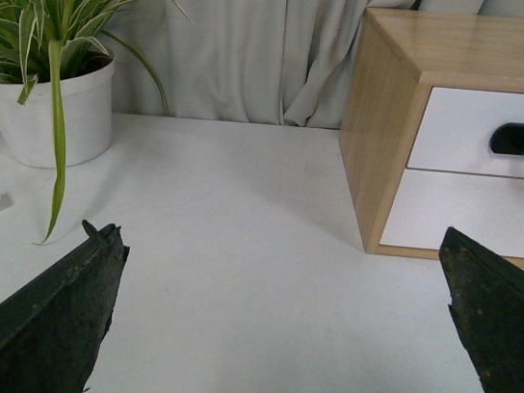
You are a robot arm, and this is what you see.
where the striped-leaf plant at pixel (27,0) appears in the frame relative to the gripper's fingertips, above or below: Above.
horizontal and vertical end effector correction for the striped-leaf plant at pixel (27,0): Left by 0.20 m, up by 0.03 m.
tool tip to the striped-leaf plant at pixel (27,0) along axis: 0.29 m.
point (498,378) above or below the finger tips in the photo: Below.
